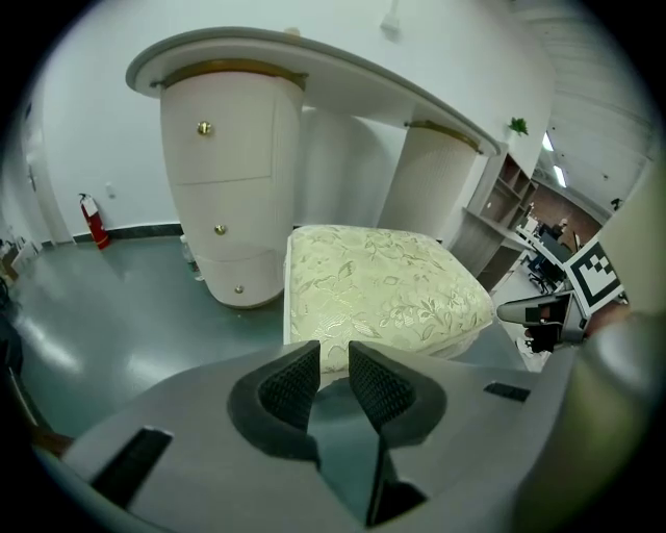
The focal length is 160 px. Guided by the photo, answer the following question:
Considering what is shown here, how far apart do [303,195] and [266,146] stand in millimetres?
550

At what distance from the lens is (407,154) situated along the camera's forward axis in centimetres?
46.4

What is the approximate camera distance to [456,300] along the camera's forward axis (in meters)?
0.181

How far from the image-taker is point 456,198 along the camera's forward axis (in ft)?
1.555

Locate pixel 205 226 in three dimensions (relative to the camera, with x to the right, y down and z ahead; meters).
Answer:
(-0.307, -0.092, 0.305)

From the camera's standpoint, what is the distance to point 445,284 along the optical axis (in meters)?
0.202

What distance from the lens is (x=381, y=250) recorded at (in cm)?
24.3

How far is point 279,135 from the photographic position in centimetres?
28.1

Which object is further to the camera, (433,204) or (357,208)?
(357,208)

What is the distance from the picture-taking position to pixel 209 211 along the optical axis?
0.940 feet

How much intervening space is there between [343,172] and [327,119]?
0.914 feet

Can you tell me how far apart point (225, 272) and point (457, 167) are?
80.3cm

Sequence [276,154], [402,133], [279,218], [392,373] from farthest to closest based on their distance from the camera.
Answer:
[402,133] → [279,218] → [276,154] → [392,373]

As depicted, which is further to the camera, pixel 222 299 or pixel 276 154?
pixel 222 299

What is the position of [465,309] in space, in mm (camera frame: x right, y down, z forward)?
(177, 61, 171)

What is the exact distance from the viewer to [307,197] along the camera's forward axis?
819 millimetres

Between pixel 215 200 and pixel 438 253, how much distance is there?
47.4 centimetres
